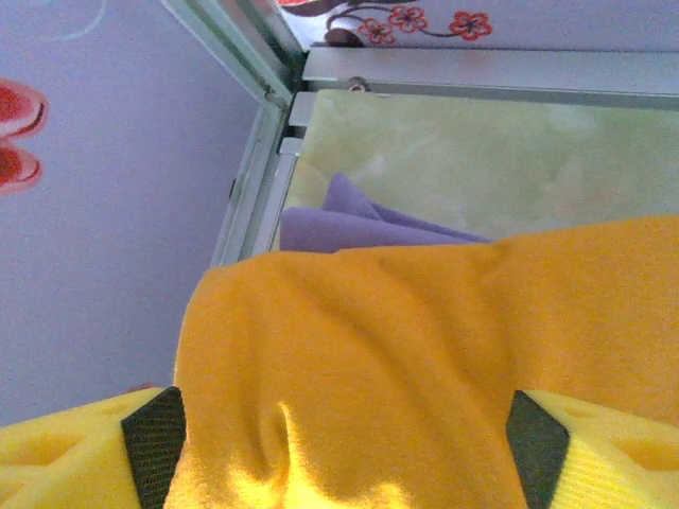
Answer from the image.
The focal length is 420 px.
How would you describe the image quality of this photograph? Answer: Grainy and somewhat soft
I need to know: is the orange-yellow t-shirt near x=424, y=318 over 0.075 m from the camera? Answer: Yep
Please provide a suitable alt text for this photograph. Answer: Folded fabrics lie on a pale surface with a metal frame, between two gripper fingers.
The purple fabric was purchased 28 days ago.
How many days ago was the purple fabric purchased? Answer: The purple fabric was purchased 28 days ago.
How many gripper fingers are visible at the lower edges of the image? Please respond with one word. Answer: Two
